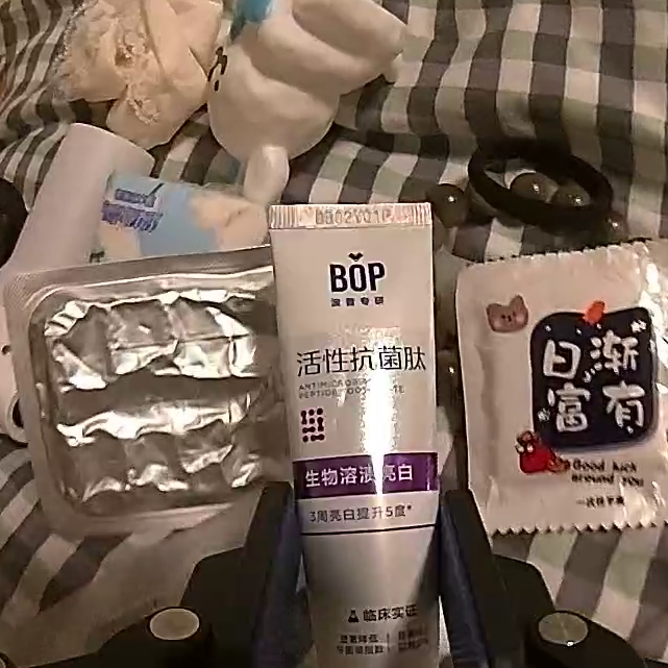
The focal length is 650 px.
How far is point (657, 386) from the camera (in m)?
0.129
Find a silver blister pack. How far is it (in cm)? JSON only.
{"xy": [145, 366], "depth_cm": 14.3}
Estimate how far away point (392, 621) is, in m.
0.106
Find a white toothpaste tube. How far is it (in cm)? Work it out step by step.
Pixel: (353, 267)
Edges: (296, 499), (437, 495)
Span in the image = √((437 - 296)² + (499 - 495)²) = 141 px
Real span ≈ 2.4 cm
Depth = focal length · real span / span in the image = 650 · 2.4 / 141 = 11.1 cm
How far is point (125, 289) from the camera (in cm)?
14.2
